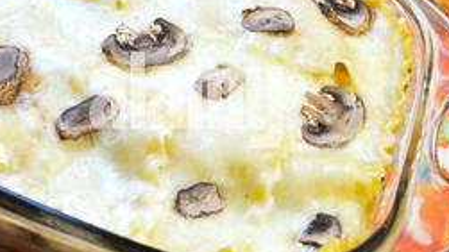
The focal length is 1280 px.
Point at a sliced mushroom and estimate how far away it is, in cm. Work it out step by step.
Pixel: (145, 45)
Edge pixels: (102, 50), (186, 40)
Size in the image = √((186 − 102)² + (50 − 40)²) = 85 px
Actual size ≈ 4.7 cm
Depth = focal length × actual size ÷ size in the image = 1280 × 4.7 ÷ 85 = 70.8 cm
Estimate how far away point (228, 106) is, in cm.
68.8
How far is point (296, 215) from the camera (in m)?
0.657
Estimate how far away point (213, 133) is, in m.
0.670
